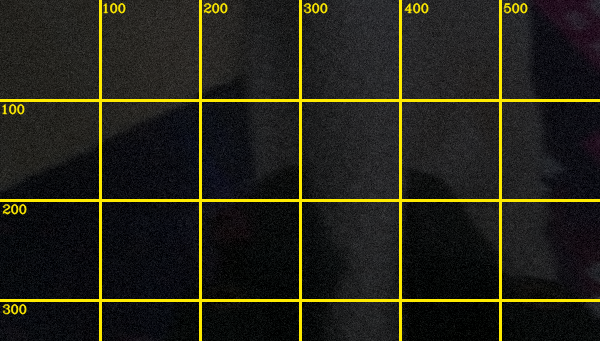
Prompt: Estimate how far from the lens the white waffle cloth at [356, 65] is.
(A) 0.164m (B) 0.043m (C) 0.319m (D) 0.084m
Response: (D) 0.084m

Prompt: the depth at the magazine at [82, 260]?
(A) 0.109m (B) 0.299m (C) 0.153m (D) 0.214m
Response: (A) 0.109m

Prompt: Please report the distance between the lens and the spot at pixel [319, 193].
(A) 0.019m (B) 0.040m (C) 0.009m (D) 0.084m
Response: (D) 0.084m

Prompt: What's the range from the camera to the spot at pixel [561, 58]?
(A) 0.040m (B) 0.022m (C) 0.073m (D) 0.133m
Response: (D) 0.133m

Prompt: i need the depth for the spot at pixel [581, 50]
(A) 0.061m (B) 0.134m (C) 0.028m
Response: (B) 0.134m

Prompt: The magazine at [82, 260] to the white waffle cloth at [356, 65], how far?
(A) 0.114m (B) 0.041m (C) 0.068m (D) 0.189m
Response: (C) 0.068m

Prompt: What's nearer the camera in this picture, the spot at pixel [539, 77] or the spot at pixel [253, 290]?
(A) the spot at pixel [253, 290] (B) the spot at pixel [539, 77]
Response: (A) the spot at pixel [253, 290]

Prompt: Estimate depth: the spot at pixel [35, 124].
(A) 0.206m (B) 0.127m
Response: (B) 0.127m

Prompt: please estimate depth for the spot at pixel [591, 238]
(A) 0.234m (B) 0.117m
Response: (B) 0.117m

